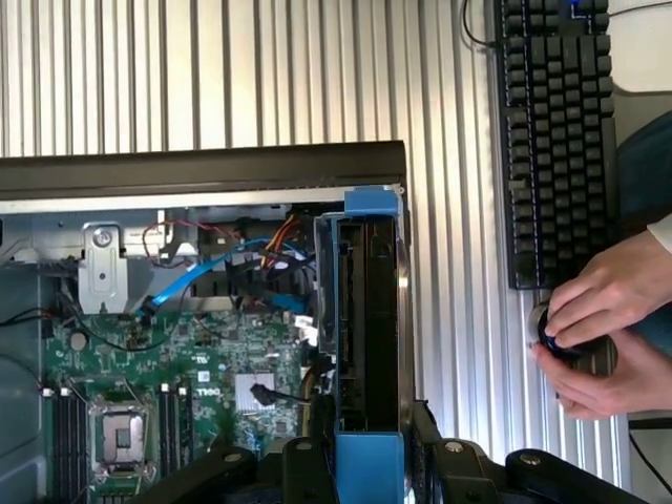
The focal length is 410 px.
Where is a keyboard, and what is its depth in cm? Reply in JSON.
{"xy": [553, 44], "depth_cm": 46.6}
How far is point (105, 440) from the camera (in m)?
0.48
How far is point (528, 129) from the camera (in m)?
0.47
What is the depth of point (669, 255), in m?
0.36
